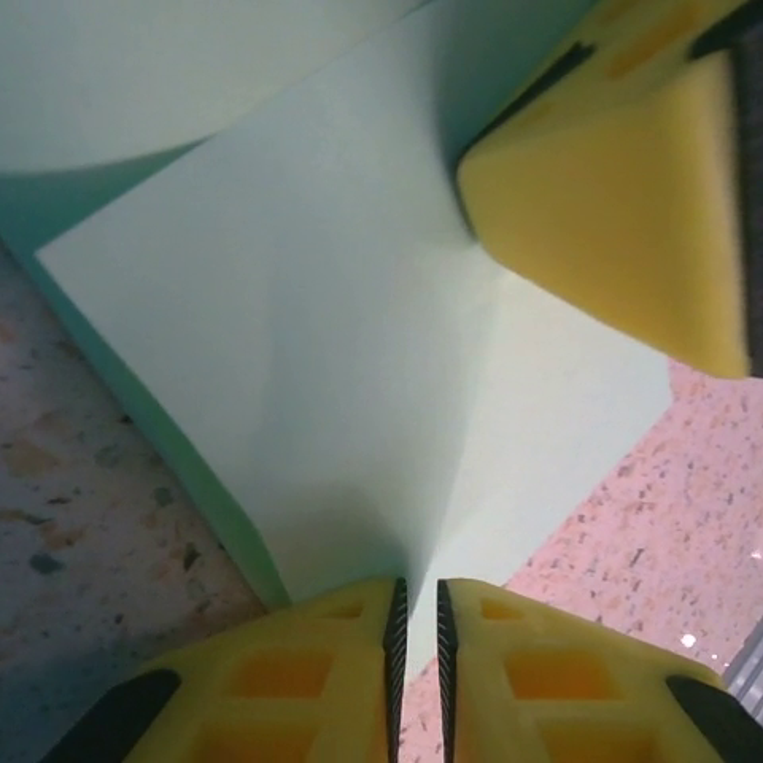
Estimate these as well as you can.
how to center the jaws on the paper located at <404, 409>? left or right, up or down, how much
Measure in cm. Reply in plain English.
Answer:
Relative to where the gripper currently aims, the paper located at <404, 409> lies 0 centimeters to the left and 3 centimeters up.
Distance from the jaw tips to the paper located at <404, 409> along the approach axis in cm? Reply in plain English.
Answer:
Moving straight along its axis, the tool tip reaches the level of the paper located at <404, 409> after 1 centimeter.
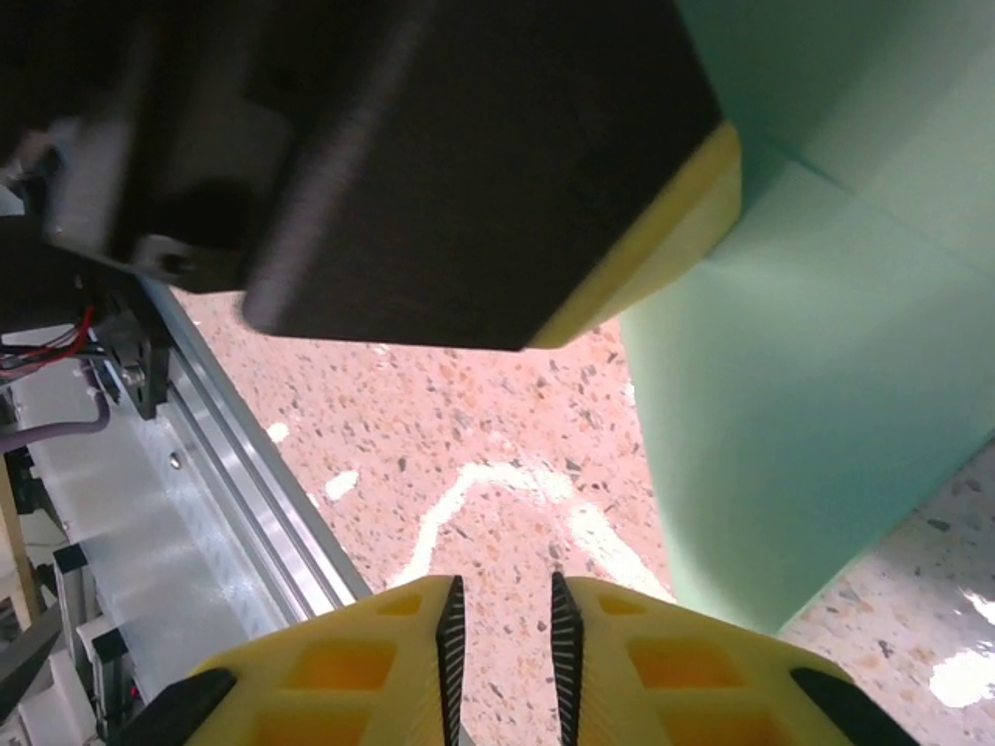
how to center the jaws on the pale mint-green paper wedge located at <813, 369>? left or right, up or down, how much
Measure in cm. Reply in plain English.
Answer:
Relative to where the gripper currently aims, the pale mint-green paper wedge located at <813, 369> lies 5 centimeters to the right and 3 centimeters up.
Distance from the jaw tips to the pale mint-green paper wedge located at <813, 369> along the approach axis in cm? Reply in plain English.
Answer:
Moving straight along its axis, the tool tip reaches the level of the pale mint-green paper wedge located at <813, 369> after 2 centimeters.
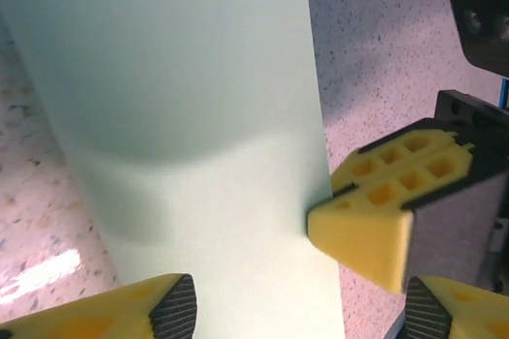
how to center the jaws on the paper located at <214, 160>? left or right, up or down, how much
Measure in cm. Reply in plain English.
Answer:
Relative to where the gripper currently aims, the paper located at <214, 160> lies 3 centimeters to the left and 2 centimeters up.
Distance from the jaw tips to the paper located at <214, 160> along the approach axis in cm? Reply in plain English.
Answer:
Moving straight along its axis, the tool tip reaches the level of the paper located at <214, 160> after 3 centimeters.
